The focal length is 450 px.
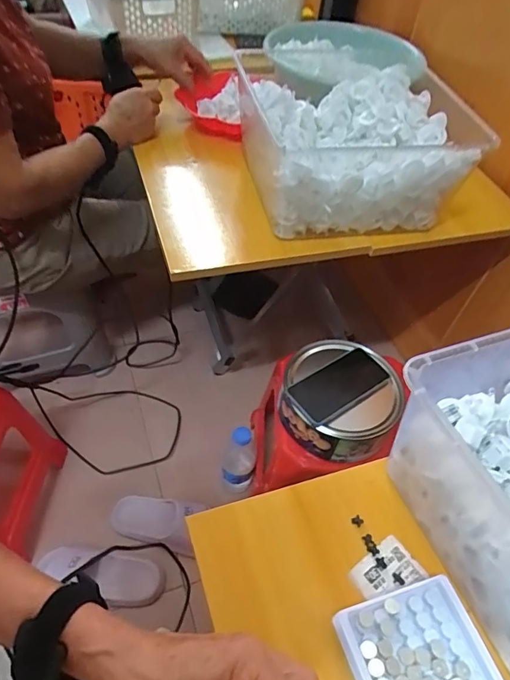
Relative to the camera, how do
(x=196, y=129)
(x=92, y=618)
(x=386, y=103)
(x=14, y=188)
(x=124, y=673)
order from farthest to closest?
(x=196, y=129), (x=386, y=103), (x=14, y=188), (x=92, y=618), (x=124, y=673)

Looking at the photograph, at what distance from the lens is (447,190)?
670 millimetres

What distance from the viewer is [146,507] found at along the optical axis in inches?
33.69

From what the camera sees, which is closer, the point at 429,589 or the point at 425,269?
the point at 429,589

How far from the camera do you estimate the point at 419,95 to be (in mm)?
748

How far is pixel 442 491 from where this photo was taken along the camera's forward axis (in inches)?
14.15

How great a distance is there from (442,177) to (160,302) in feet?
2.744

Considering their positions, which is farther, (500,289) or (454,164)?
(500,289)

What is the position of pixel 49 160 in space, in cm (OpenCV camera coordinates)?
(-31.4, -27.2, 70.3)

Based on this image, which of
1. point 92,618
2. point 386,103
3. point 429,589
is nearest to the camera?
point 92,618

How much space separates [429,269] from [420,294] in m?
0.078

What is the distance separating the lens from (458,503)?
34.8cm

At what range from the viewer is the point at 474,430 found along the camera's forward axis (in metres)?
0.383

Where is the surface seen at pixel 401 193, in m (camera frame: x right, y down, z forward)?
(0.204, -0.203, 0.649)

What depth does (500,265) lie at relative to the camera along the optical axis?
2.902 feet

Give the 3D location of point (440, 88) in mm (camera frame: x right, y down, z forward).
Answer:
(286, -385, 731)

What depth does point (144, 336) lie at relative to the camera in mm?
1178

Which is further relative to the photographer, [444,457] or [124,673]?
[444,457]

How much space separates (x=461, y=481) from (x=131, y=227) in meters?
0.833

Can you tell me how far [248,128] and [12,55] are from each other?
0.381 meters

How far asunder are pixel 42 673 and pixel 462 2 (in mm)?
1290

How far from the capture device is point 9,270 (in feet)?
2.435

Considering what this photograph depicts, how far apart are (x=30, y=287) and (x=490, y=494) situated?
2.493ft
